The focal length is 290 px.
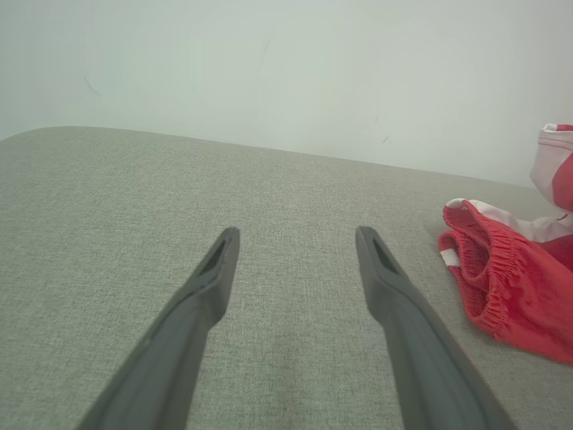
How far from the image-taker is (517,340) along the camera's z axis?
0.631 ft

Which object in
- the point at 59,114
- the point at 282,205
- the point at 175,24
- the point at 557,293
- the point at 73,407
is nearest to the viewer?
the point at 73,407

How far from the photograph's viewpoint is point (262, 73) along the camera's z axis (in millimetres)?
553

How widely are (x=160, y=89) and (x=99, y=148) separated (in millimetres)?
250

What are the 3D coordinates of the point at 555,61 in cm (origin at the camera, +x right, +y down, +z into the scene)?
(54.5, -31.3, 54.9)

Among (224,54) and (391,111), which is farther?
(391,111)

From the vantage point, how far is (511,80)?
568 millimetres

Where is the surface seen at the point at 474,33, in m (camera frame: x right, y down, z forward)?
(0.352, -0.342, 0.526)

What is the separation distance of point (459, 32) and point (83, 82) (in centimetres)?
71.2

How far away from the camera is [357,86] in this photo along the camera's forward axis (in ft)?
1.87

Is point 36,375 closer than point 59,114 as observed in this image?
Yes

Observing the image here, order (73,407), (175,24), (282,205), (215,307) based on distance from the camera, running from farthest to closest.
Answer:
1. (175,24)
2. (282,205)
3. (73,407)
4. (215,307)

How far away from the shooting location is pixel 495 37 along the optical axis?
52.9 cm

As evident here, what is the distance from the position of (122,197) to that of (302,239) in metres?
0.17

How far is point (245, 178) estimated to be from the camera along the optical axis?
1.105 ft

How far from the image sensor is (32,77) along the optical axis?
20.96 inches

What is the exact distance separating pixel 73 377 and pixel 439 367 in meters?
0.18

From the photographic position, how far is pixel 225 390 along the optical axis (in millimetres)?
155

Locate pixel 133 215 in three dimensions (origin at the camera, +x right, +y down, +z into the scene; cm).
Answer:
(-13.5, 0.0, 25.4)

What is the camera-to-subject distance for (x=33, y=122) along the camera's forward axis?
57.4 centimetres

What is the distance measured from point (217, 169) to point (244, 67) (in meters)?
0.30

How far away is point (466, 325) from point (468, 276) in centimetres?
3.9

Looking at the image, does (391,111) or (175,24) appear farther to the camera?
(391,111)
